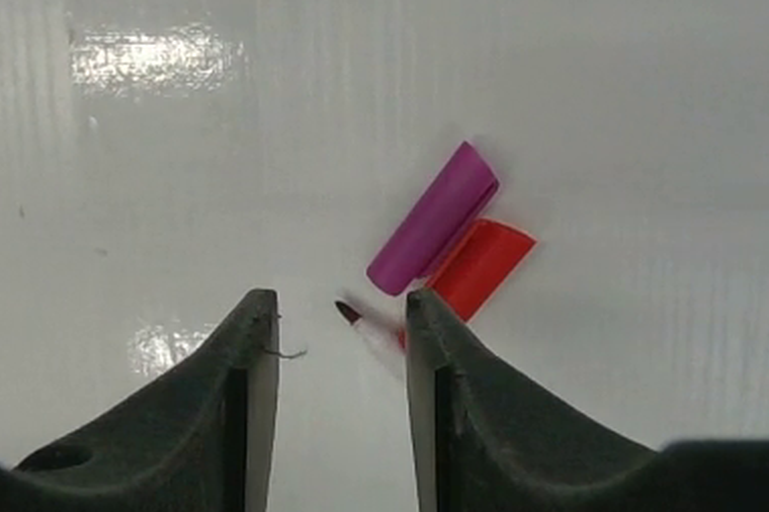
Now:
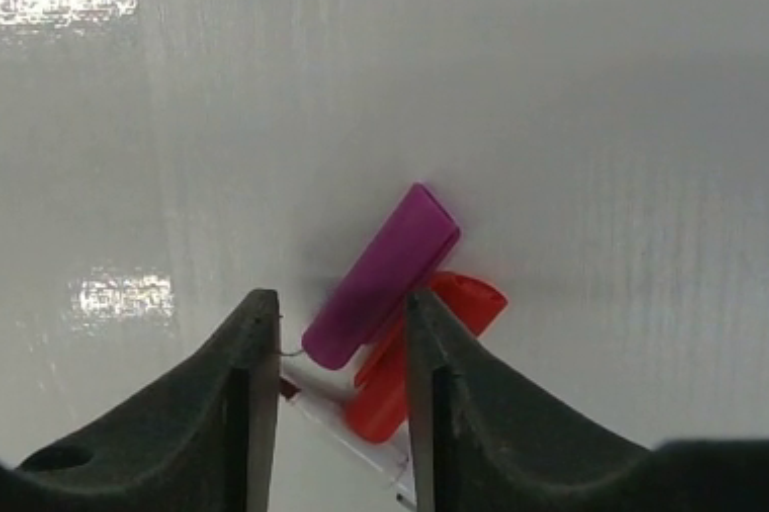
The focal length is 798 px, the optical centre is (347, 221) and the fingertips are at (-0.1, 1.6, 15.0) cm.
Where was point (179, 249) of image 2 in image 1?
[271, 199]
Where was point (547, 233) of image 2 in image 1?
[570, 187]
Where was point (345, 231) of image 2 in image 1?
[406, 181]
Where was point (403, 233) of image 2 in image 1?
[452, 183]
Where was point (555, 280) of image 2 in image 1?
[578, 226]
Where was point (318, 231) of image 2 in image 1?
[385, 181]
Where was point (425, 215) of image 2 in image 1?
[471, 169]
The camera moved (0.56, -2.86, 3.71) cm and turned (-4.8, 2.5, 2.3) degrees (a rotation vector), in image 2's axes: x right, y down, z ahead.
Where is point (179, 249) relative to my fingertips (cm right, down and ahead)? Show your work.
In image 1: (271, 199)
Lens distortion: small
Without the rotation = (271, 199) rotated by (4.8, -2.5, -2.3) degrees = (233, 135)
Parallax in y = 135 - 249 = -114 px
Pixels from centre = 135 - 221 = -86 px
Depth = (focal length * move down - pixels from centre * move ahead) / parallax = (798 * (-2.86) - (-86) * 3.71) / (-114) = (-2282.28 - (-319.06)) / (-114) = -1963.22 / (-114) = 17.2 cm
Right of the camera = (x - centre x) * depth / focal length = (179 - 347) * 17.2 / 798 = -3.6 cm
Down from the camera = (y - centre y) * depth / focal length = (249 - 221) * 17.2 / 798 = 0.6 cm
From the fingertips = (right, down, depth) - fingertips = (-3.6, 0.6, 17.2) - (-0.1, 1.6, 15.0) = (-3.5, -1.0, 2.2) cm
Between the fingers? no
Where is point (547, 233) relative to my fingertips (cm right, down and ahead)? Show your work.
In image 1: (570, 187)
Lens distortion: small
Without the rotation = (570, 187) rotated by (4.8, -2.5, -2.3) degrees = (532, 112)
Parallax in y = 112 - 233 = -121 px
Pixels from centre = 112 - 221 = -109 px
Depth = (focal length * move down - pixels from centre * move ahead) / parallax = (798 * (-2.86) - (-109) * 3.71) / (-121) = (-2282.28 - (-404.39)) / (-121) = -1877.89 / (-121) = 15.5 cm
Right of the camera = (x - centre x) * depth / focal length = (547 - 347) * 15.5 / 798 = 3.9 cm
Down from the camera = (y - centre y) * depth / focal length = (233 - 221) * 15.5 / 798 = 0.2 cm
From the fingertips = (right, down, depth) - fingertips = (3.9, 0.2, 15.5) - (-0.1, 1.6, 15.0) = (4.0, -1.4, 0.5) cm
Between the fingers? maybe
